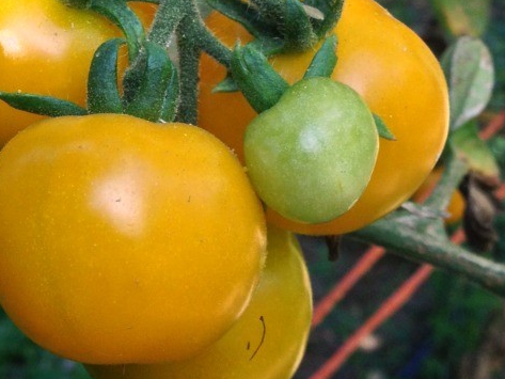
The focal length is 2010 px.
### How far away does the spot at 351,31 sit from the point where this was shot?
12.2 inches.

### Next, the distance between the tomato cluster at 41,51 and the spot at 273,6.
1.4 inches.

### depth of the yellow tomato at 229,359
12.5 inches.

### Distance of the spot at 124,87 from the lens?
11.7 inches.

